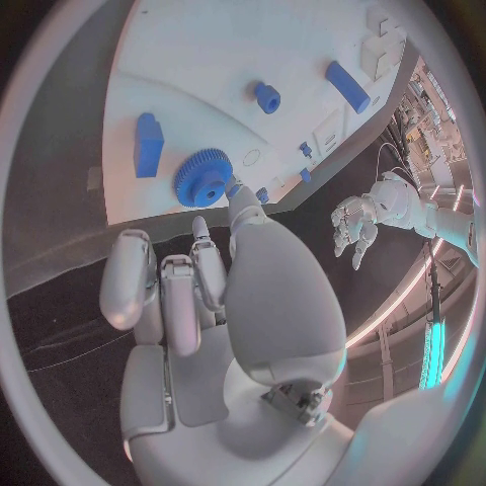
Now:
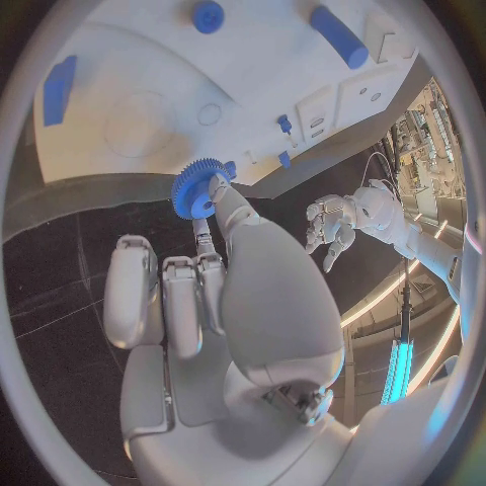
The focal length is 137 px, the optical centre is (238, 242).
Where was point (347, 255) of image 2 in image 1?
[374, 250]
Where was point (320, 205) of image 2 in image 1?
[342, 209]
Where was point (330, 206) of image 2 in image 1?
[351, 207]
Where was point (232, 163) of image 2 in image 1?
[264, 189]
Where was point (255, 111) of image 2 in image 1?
[283, 146]
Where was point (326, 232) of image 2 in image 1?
[351, 232]
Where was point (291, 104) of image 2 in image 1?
[309, 132]
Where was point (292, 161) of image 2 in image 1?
[311, 174]
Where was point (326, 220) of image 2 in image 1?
[349, 221]
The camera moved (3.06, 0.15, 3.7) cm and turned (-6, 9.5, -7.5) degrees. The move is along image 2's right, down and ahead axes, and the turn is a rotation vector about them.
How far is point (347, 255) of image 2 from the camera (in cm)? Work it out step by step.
In image 1: (374, 250)
Lens distortion: too large to triangulate
Estimated depth ≈ 94.0 cm
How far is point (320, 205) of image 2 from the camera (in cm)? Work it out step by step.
In image 1: (342, 209)
Lens distortion: too large to triangulate
Estimated depth ≈ 26.4 cm
